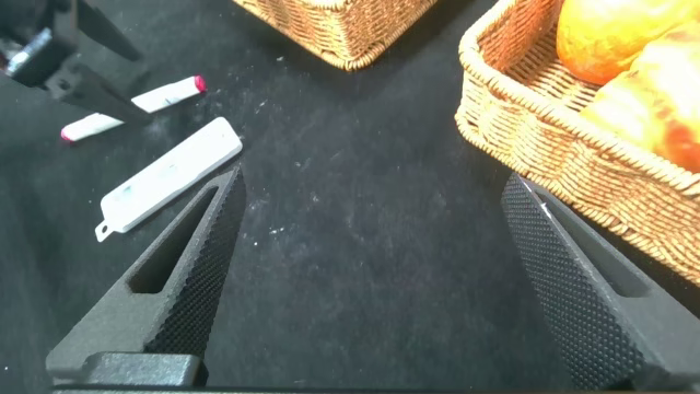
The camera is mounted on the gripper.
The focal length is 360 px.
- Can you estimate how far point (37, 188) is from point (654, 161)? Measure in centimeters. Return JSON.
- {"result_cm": 47.4}
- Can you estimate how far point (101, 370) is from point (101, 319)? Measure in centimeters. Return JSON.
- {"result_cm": 1.2}
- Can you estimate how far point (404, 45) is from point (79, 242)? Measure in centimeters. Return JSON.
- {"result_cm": 32.7}
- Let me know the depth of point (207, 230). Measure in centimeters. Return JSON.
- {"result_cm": 9.4}
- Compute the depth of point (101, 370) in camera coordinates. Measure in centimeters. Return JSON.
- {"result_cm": 6.1}
